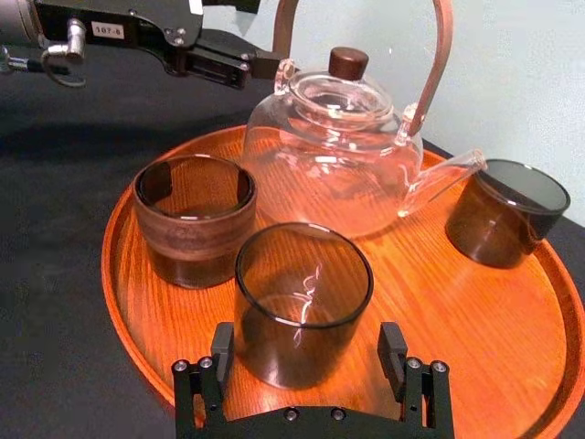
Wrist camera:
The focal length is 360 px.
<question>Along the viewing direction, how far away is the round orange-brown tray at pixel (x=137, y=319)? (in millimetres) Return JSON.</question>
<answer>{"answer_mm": 204}</answer>
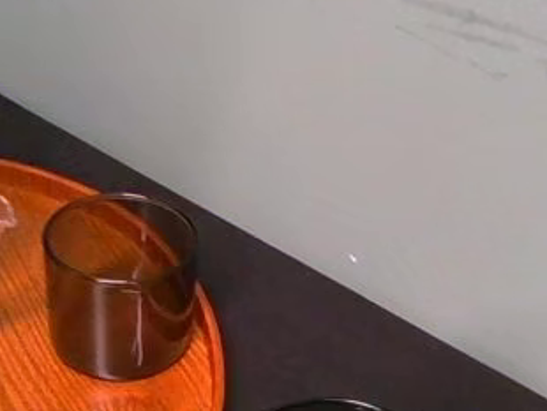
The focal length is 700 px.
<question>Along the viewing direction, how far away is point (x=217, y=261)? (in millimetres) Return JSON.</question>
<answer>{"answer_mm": 412}</answer>
